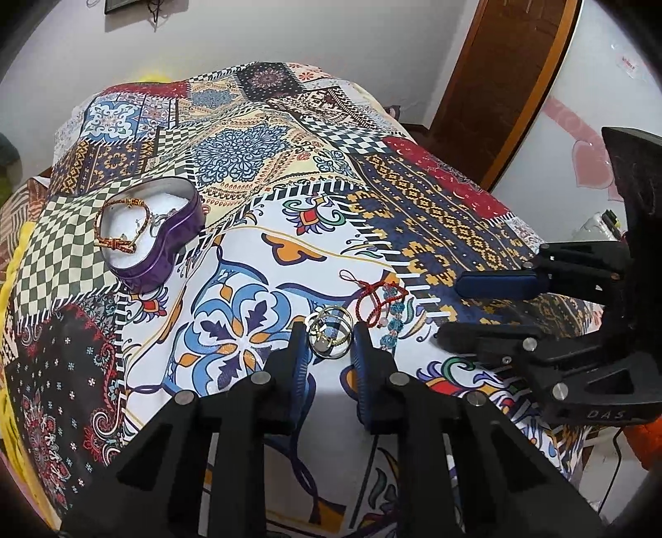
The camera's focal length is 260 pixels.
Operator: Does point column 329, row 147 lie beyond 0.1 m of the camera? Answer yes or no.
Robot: yes
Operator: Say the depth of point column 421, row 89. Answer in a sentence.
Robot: The range from the camera to point column 421, row 89 is 1.591 m.
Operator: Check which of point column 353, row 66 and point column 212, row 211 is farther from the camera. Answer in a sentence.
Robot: Given point column 353, row 66 and point column 212, row 211, the farther one from the lens is point column 353, row 66.
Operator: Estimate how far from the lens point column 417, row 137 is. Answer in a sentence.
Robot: Relative to the camera, point column 417, row 137 sits at a depth of 1.891 m.
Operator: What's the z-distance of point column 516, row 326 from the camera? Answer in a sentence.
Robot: The camera is separated from point column 516, row 326 by 0.091 m.
